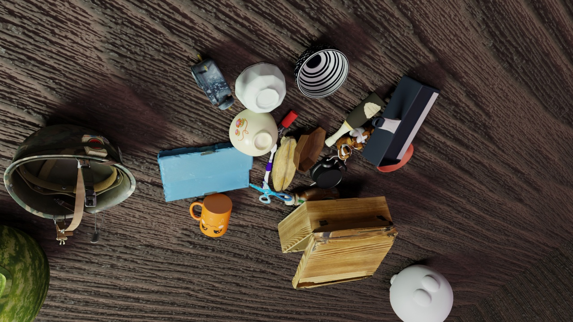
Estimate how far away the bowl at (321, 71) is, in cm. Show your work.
Edge pixels: (294, 71), (348, 71)
True size across the view ~ 12.1 cm
Apparent size = 348 - 294 = 54 px
Focal length ~ 410 px
Distance from the camera = focal length * true size / apparent size = 410 * 12.1 / 54 = 91.9 cm
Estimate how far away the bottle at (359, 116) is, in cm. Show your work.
Edge pixels: (326, 145), (380, 97)
True size across the view ~ 18.7 cm
Apparent size = sqrt((380 - 326)**2 + (145 - 97)**2) = 72 px
Distance from the camera = focal length * true size / apparent size = 410 * 18.7 / 72 = 106.5 cm
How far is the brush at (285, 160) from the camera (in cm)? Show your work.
Edge pixels: (288, 136), (280, 191)
True size across the view ~ 14.8 cm
Apparent size = sqrt((288 - 280)**2 + (191 - 136)**2) = 56 px
Distance from the camera = focal length * true size / apparent size = 410 * 14.8 / 56 = 108.4 cm
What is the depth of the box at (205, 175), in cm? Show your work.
Edge pixels: (160, 176), (252, 159)
True size across the view ~ 23.8 cm
Apparent size = sqrt((252 - 160)**2 + (176 - 159)**2) = 94 px
Distance from the camera = focal length * true size / apparent size = 410 * 23.8 / 94 = 103.8 cm
